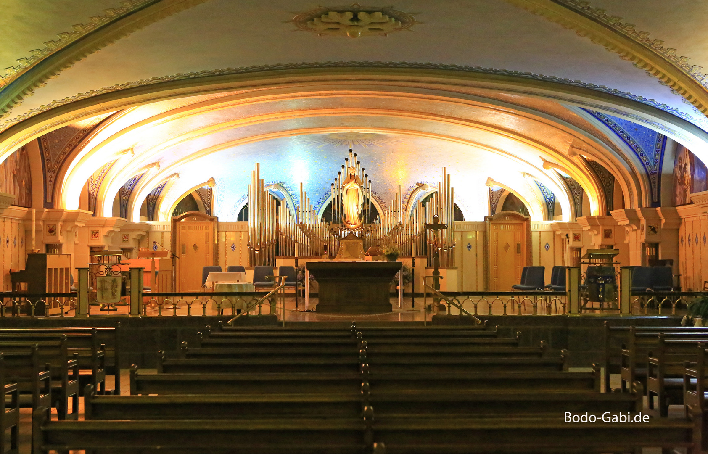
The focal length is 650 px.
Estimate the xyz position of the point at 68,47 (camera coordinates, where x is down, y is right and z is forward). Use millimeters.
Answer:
(-1986, -3157, 7191)

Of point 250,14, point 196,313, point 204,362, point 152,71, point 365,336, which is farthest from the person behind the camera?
point 196,313

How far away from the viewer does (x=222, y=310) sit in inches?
368

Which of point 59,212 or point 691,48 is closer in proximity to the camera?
point 691,48

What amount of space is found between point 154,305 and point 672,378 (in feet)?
30.0

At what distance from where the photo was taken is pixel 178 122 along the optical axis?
12.4 m

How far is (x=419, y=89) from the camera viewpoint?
35.4 feet

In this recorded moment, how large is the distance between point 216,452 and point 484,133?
12088mm

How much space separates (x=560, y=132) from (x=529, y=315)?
15.9 feet

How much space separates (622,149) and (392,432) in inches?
416

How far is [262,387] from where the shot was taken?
150 inches

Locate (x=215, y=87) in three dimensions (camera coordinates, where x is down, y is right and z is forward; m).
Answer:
(-1.95, -1.93, 9.09)

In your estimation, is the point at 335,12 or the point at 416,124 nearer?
the point at 335,12

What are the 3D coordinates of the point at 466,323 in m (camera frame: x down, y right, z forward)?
(1.27, 1.49, 8.58)

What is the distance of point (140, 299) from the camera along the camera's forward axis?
8789 mm

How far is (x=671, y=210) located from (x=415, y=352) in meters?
9.39

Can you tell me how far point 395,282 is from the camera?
579 inches

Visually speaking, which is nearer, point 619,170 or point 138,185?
point 619,170

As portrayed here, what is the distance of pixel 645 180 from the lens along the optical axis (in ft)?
40.5

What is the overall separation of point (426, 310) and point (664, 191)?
5.63m

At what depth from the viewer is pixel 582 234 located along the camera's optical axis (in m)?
15.8

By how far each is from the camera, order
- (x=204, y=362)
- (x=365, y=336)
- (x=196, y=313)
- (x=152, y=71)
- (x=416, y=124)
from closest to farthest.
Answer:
(x=204, y=362), (x=365, y=336), (x=152, y=71), (x=196, y=313), (x=416, y=124)

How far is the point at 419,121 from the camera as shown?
13.7 meters
